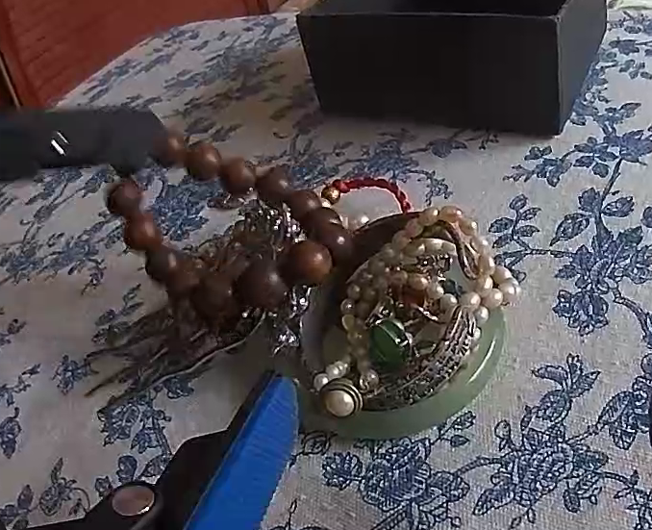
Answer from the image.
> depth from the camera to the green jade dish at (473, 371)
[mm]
~157 millimetres
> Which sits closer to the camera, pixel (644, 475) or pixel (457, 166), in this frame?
pixel (644, 475)
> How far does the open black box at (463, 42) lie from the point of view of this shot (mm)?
~231 millimetres
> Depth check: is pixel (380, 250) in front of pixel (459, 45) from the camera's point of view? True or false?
true
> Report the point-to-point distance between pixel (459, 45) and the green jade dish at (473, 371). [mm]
~144 millimetres
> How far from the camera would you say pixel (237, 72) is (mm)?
~387 millimetres
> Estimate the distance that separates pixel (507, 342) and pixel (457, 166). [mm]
~97 millimetres
